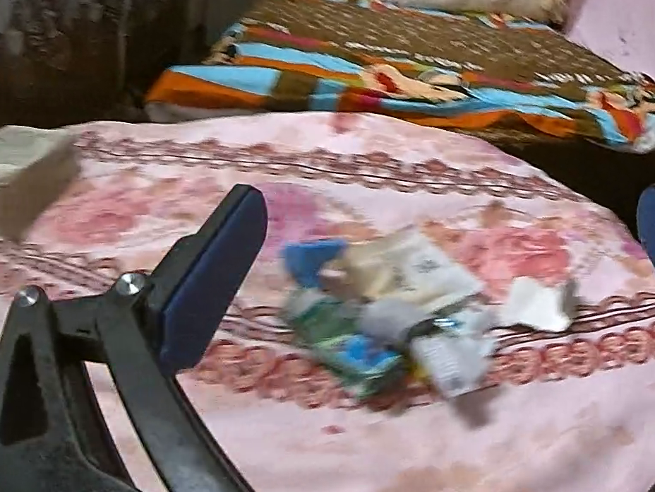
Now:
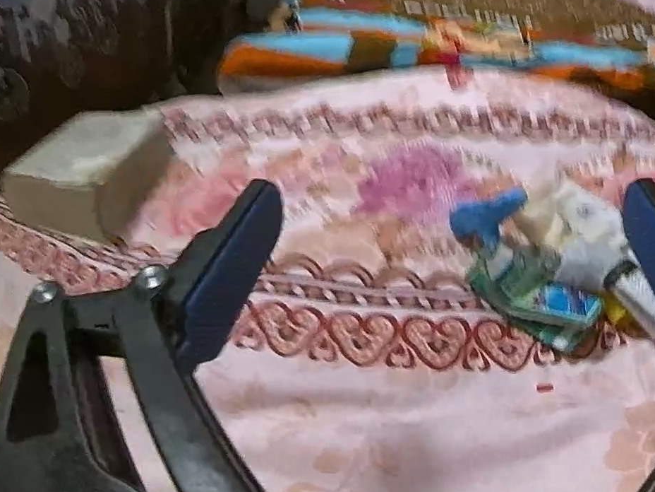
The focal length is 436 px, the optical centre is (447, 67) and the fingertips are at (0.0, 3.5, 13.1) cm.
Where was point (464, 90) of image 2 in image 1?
[344, 133]
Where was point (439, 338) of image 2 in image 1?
[244, 363]
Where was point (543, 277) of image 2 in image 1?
[350, 324]
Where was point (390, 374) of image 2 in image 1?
[193, 386]
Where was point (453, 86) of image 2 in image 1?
[334, 129]
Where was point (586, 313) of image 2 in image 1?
[374, 366]
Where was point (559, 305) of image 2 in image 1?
[356, 354]
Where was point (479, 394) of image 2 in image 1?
[265, 422]
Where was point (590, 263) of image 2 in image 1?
[390, 319]
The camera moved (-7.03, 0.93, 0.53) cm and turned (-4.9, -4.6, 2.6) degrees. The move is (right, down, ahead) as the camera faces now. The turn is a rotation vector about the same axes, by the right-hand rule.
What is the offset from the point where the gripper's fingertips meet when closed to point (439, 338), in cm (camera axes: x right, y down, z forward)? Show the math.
Same point in image 1: (244, 363)
Lens distortion: too large to triangulate
Depth ≈ 16.0 cm
Right of the camera ≈ -0.3 cm
Down from the camera ≈ 11.5 cm
Offset = (right, down, depth) − fingertips = (-0.3, 11.5, 16.0) − (0.0, 3.5, 13.1) = (-0.3, 8.0, 2.9) cm
Would closing now pinch that exact spot? no
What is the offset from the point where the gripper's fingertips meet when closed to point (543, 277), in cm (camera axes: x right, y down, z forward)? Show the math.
Same point in image 1: (350, 324)
Lens distortion: too large to triangulate
Depth ≈ 18.0 cm
Right of the camera ≈ 4.4 cm
Down from the camera ≈ 9.6 cm
Offset = (right, down, depth) − fingertips = (4.4, 9.6, 18.0) − (0.0, 3.5, 13.1) = (4.4, 6.1, 4.9) cm
Would closing now pinch that exact spot? no
